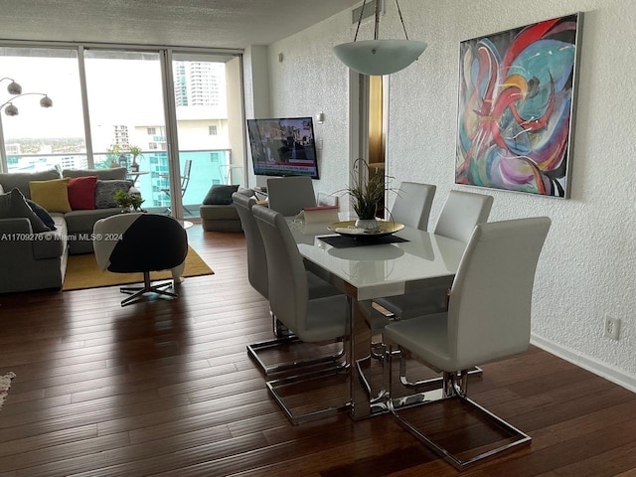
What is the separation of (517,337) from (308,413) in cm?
105

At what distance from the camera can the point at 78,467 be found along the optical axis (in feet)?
7.23

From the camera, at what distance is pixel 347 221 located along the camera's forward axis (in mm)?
3469

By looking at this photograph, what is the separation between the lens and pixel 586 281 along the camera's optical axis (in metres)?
3.04

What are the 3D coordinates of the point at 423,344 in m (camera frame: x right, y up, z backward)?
(0.45, -0.45, -2.26)

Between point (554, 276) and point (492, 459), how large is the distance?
4.75 feet

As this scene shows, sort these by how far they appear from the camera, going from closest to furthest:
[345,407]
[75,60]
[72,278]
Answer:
[345,407] → [72,278] → [75,60]

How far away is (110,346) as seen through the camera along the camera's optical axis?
347cm

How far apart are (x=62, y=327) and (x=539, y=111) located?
11.5 ft

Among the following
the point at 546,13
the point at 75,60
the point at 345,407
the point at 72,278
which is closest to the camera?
the point at 345,407

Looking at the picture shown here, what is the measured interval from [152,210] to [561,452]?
7040 millimetres

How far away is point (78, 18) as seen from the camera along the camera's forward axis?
5.68 metres

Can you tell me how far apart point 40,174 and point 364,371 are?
18.2 ft

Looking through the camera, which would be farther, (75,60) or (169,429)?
(75,60)

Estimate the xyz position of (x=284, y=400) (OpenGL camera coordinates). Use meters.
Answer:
(-0.17, -0.83, -2.73)

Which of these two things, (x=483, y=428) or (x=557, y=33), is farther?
(x=557, y=33)

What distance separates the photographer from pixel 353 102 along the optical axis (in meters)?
5.70

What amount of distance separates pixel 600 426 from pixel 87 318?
3.42 meters

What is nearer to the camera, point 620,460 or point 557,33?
point 620,460

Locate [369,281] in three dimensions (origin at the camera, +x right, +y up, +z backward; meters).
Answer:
(0.21, -0.18, -2.20)

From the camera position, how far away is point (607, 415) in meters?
2.54

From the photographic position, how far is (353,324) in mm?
2539

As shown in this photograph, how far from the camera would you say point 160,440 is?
2395 mm
